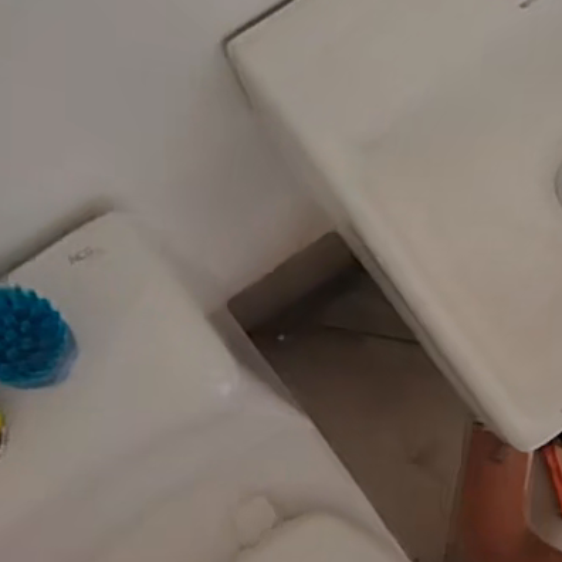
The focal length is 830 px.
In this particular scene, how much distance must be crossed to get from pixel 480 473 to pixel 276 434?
0.701 ft

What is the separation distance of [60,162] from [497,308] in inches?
11.89

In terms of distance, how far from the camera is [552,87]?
0.55 meters

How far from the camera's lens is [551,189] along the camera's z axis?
1.853 ft

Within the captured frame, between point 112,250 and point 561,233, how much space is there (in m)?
0.30

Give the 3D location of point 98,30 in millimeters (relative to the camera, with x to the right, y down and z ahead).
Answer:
(-111, -157, 572)

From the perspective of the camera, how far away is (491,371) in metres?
0.48

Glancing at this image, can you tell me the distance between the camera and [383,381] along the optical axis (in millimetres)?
1241

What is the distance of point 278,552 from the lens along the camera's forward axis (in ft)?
2.67

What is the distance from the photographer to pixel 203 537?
83.1 cm

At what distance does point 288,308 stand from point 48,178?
0.69 metres

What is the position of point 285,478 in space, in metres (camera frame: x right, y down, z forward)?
(0.007, 0.206, 0.855)

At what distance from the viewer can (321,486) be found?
0.88 metres

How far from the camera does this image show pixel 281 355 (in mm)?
1257

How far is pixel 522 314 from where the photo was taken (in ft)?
1.74

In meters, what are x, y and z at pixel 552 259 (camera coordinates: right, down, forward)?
(0.186, -0.015, 0.550)

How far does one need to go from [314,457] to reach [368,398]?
388mm
